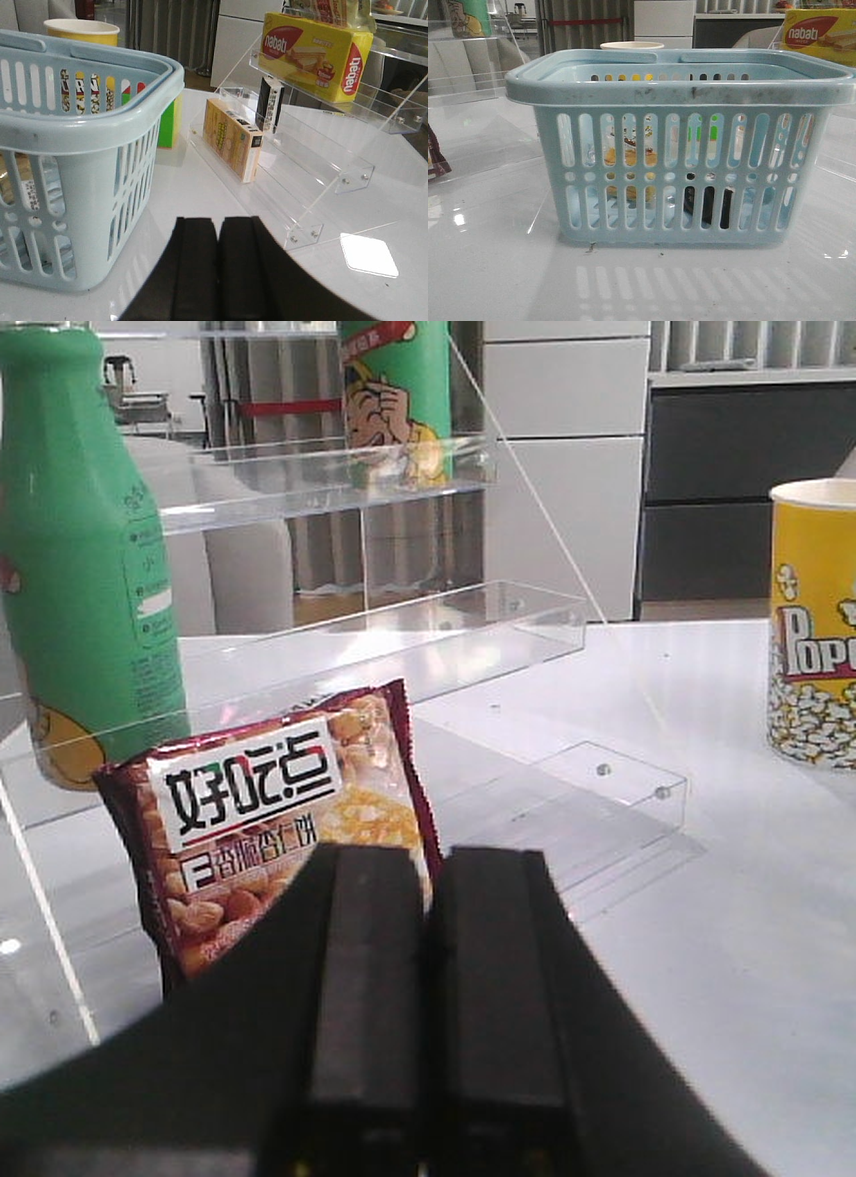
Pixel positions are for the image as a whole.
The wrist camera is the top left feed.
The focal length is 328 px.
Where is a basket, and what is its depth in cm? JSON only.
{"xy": [87, 127], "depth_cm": 20.0}
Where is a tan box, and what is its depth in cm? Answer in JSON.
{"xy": [230, 137], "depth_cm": 52.3}
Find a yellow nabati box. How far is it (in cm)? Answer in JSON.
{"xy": [314, 50], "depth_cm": 46.2}
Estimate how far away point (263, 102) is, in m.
0.50
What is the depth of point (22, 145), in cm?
19.5
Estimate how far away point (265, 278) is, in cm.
7.9
